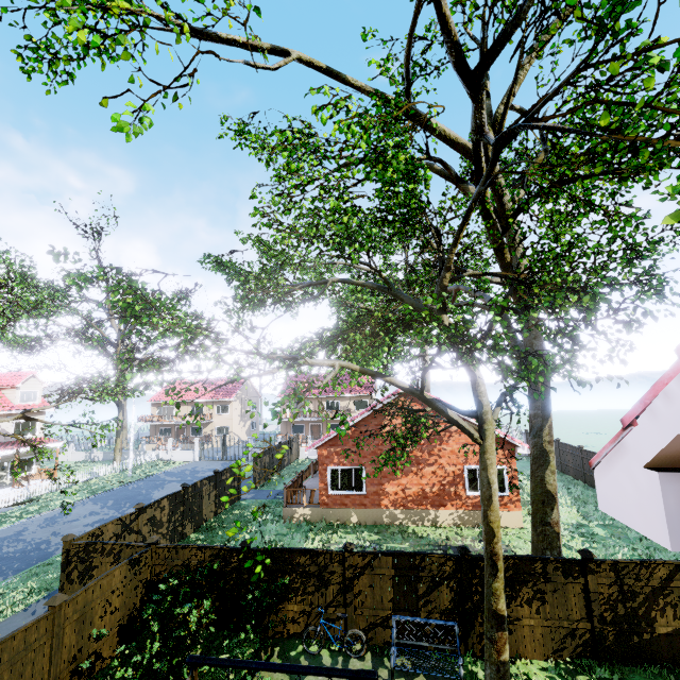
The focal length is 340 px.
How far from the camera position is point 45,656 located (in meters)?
7.13

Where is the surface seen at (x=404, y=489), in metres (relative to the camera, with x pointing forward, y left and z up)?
(17.42, -3.29, -7.65)

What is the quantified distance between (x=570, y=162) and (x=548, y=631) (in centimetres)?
1076

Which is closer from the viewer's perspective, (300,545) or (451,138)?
(451,138)

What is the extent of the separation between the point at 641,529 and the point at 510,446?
1758cm

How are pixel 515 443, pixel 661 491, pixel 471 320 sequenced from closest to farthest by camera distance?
1. pixel 661 491
2. pixel 471 320
3. pixel 515 443

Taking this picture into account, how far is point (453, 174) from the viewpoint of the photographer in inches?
545

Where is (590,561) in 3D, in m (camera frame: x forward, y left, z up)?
(8.51, -6.26, -5.54)

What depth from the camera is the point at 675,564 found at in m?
8.30

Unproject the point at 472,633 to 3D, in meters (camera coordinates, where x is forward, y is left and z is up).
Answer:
(8.69, -3.38, -7.51)

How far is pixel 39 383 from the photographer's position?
2936 cm

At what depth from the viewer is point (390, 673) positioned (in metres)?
8.18

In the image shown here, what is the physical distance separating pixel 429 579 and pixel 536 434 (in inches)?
249

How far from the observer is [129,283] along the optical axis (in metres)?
5.88

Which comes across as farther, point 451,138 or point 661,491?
point 451,138

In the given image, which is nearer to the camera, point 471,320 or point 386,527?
point 471,320

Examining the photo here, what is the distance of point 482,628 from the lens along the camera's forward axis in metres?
8.73

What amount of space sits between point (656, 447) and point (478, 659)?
10425 millimetres

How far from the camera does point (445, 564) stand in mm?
9078

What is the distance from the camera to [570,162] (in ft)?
19.0

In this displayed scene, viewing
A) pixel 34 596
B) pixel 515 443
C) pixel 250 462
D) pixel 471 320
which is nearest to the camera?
pixel 471 320

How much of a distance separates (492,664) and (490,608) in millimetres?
1070

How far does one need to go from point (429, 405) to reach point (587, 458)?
2133 centimetres
